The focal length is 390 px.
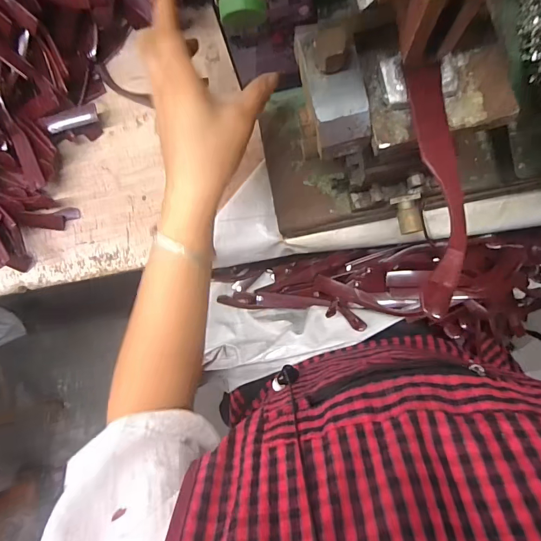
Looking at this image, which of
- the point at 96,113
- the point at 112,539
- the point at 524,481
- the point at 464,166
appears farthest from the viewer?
the point at 96,113

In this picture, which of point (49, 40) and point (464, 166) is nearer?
point (464, 166)

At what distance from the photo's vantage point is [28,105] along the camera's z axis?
1.517ft

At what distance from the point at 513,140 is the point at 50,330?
65.04 inches

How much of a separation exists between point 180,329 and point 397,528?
218mm

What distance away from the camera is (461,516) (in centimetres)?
20.5

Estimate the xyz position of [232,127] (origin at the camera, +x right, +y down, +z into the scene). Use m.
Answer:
(-0.029, -0.109, 0.296)

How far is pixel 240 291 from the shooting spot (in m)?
0.565

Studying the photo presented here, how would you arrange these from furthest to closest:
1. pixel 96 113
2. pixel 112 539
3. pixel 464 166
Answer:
pixel 96 113 > pixel 464 166 > pixel 112 539

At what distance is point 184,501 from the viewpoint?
23.8cm

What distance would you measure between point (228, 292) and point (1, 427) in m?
1.646

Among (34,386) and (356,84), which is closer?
(356,84)

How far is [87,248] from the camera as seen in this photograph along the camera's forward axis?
1.566 ft

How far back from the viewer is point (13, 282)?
0.495 m

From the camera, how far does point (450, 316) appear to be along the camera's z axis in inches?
18.59

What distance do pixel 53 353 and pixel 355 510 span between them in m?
1.648

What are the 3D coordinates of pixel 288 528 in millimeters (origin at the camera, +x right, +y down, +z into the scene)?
(10, 141, 210)

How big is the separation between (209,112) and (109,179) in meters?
0.235

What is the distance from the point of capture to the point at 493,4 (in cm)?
34.2

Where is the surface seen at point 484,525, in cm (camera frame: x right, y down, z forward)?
(11.3, 13.4, 20.3)

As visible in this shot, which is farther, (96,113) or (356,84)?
(96,113)

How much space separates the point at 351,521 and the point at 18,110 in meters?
0.534

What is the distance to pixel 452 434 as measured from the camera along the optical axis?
236mm
